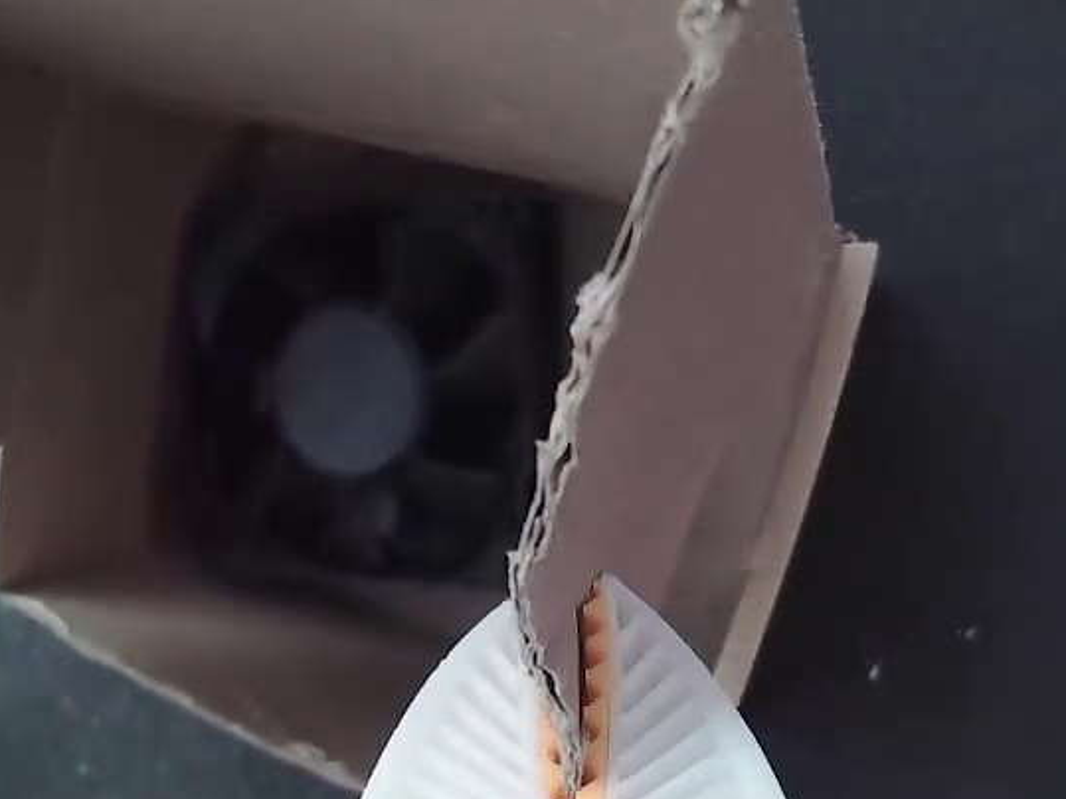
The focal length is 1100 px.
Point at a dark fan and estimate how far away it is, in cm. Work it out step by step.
Position in the image: (380, 343)
Opposite edges: (378, 206), (378, 574)
Span in pixels = 574 − 206 = 368 px
True span ≈ 9.3 cm
Depth = focal length × true span / span in pixels = 1100 × 9.3 / 368 = 27.8 cm
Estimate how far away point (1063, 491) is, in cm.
24.5
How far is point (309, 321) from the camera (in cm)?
26.8
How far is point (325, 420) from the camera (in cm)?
26.9
